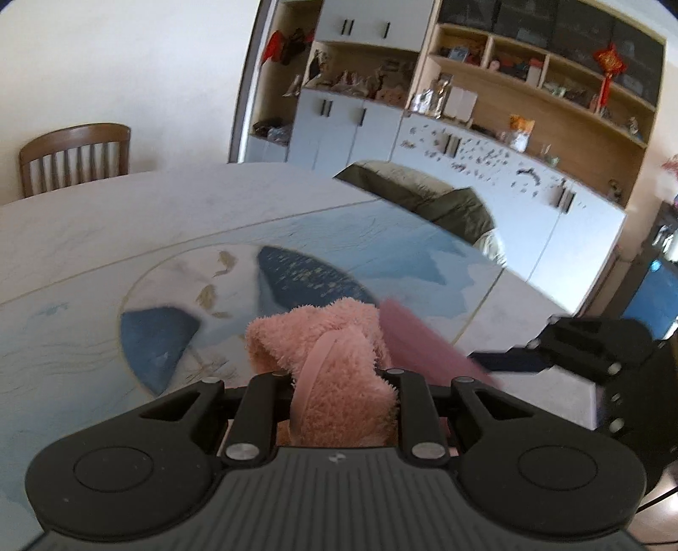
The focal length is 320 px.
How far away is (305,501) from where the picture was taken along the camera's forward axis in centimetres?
4.7

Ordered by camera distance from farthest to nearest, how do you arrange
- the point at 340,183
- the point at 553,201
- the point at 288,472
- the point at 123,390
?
the point at 553,201
the point at 340,183
the point at 123,390
the point at 288,472

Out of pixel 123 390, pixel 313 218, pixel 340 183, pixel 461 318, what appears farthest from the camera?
pixel 340 183

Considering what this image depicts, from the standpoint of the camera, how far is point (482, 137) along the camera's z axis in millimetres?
1616

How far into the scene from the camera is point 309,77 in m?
2.11

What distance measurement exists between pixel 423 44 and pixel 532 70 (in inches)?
27.91

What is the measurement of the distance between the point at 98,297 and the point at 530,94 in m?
2.27

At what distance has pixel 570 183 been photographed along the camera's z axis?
1.39 m

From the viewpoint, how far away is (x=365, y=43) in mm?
1742

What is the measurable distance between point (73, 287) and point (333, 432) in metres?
0.29

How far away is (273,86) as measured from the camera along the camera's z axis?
7.985 feet

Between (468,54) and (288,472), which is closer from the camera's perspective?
(288,472)

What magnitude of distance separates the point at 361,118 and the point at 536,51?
1.29m

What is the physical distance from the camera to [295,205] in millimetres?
506

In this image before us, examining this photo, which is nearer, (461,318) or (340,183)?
(461,318)

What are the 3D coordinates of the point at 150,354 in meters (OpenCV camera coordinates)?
(-0.135, 0.050, 0.202)

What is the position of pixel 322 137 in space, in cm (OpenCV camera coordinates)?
(-9.4, -110.7, 219.0)

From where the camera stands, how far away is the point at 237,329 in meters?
0.25

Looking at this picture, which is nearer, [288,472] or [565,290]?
[288,472]

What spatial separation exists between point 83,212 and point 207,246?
8.64 inches

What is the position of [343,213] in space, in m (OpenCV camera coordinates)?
(0.013, -0.121, 0.520)

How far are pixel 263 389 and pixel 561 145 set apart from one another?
222.1cm

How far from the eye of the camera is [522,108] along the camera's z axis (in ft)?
5.13
